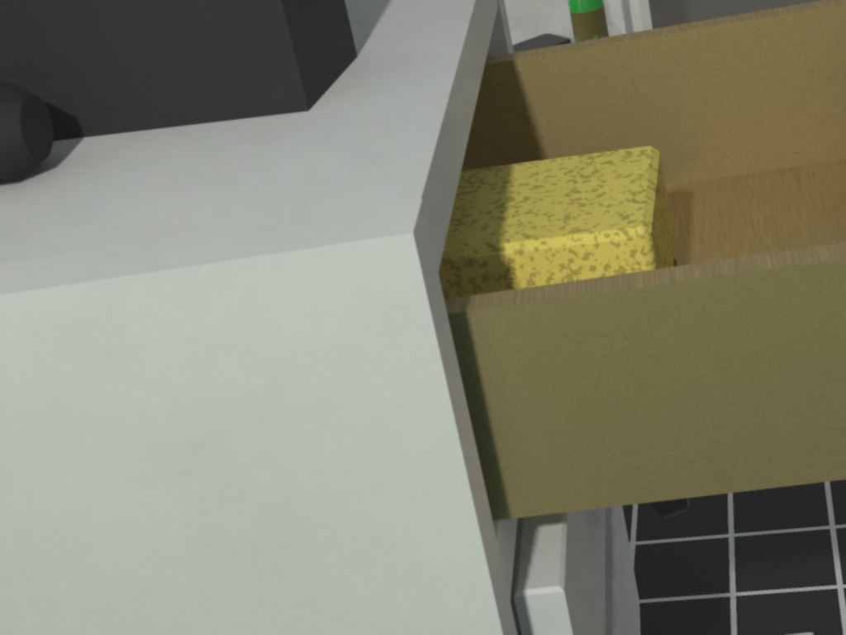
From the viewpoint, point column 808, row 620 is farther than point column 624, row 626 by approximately twenty-two centimetres.
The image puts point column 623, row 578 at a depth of fifty-five centimetres.
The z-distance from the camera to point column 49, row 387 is thirty-four centimetres.
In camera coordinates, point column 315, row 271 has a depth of thirty-two centimetres.
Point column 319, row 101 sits forty-one centimetres from the camera.
